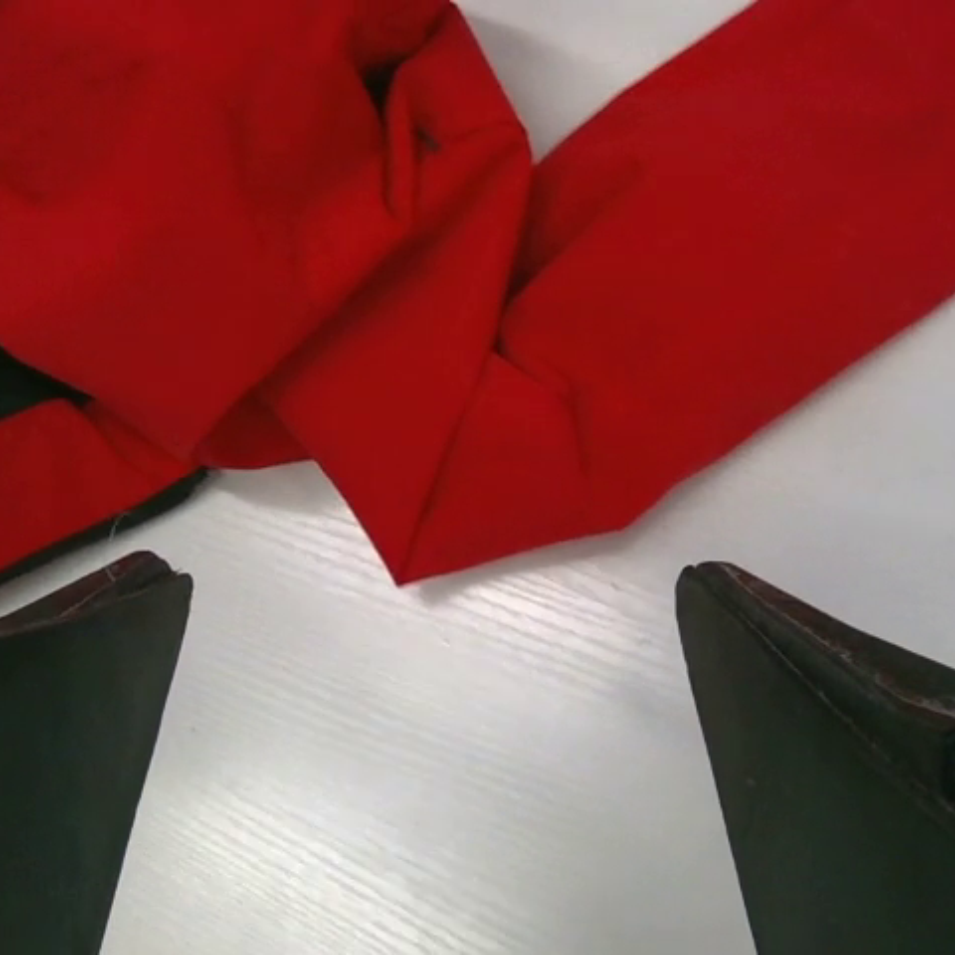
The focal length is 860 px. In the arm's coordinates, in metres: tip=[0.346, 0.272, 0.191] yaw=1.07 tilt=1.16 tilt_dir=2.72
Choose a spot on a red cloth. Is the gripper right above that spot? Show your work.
Red cloth: pixel (293, 263)
Spot straight below the gripper: (514, 657)
Offset right in the picture ≈ -0.061 m
Offset up in the picture ≈ 0.116 m
Picture right, in the arm's axes = (cos(yaw), sin(yaw)) = (cos(1.07), sin(1.07)) = (0.480, 0.877)
Picture up, in the arm's axes = (-sin(yaw), cos(yaw)) = (-0.877, 0.480)
Move = offset right × picture right + offset up × picture up = -0.061 × (0.480, 0.877) + 0.116 × (-0.877, 0.480) = (-0.131, 0.002) m
New position = tip + move = (0.346, 0.272) + (-0.131, 0.002) = (0.215, 0.274) m
Length of the move = √((-0.131)² + 0.002²) = 0.131 m
Lined up (within 0.02 m)? 0.131 ≥ 0.02, so no
